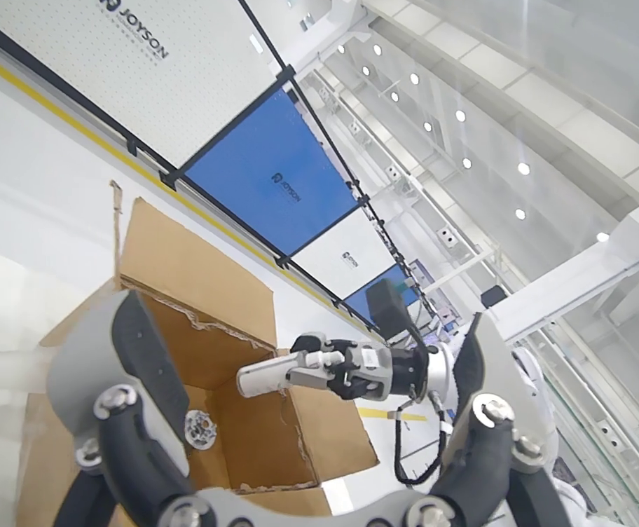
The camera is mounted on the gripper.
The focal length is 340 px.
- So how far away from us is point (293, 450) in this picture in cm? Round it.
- Approx. 48 centimetres
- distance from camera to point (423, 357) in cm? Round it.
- Approx. 37 centimetres
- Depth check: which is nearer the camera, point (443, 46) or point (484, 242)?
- Point (443, 46)
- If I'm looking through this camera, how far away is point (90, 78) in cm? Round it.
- Approx. 193 centimetres
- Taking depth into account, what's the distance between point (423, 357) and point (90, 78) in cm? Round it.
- Approx. 243 centimetres
